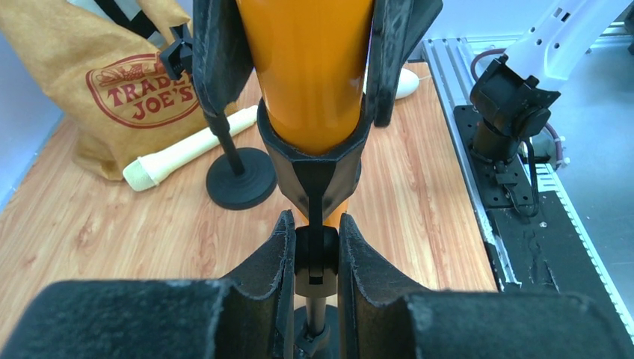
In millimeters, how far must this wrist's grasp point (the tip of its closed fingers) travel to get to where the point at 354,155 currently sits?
46

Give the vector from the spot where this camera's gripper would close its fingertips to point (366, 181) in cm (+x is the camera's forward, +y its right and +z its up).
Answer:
(33.6, 6.7, 1.9)

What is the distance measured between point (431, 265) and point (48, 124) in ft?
2.330

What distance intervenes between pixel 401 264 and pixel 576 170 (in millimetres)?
304

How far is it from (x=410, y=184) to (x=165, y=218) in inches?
14.19

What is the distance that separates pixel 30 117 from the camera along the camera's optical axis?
1.862 ft

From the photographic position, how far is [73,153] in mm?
539

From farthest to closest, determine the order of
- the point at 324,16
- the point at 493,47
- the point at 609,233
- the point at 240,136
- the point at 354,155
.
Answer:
the point at 493,47 → the point at 240,136 → the point at 609,233 → the point at 354,155 → the point at 324,16

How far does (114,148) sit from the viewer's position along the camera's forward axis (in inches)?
18.14

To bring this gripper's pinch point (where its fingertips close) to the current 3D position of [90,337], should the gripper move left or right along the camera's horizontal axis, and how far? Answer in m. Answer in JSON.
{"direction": "left", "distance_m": 0.021}

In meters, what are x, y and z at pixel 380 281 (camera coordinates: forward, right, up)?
(0.075, 0.013, -0.023)

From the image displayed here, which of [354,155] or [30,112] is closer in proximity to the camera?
[354,155]

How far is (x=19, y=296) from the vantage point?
1.354 ft

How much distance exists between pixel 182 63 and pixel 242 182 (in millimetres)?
198

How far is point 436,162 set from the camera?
498mm

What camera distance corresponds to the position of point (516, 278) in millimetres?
387

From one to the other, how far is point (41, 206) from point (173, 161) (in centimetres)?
21.8

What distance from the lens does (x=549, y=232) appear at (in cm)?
41.5

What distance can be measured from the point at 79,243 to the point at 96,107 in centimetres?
19.3

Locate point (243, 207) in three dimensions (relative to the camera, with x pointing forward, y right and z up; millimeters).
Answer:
(466, -114, -36)

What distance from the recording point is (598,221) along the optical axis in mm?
421

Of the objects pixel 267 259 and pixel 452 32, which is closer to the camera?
pixel 267 259

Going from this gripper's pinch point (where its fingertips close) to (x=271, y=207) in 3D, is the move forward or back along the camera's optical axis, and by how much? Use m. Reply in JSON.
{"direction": "forward", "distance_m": 0.319}

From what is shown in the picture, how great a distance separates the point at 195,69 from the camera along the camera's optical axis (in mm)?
74

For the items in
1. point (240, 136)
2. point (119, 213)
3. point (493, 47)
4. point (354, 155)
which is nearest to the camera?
point (354, 155)

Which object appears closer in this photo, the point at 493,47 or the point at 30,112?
the point at 30,112

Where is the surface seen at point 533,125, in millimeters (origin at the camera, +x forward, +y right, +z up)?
(389, 256, 70)
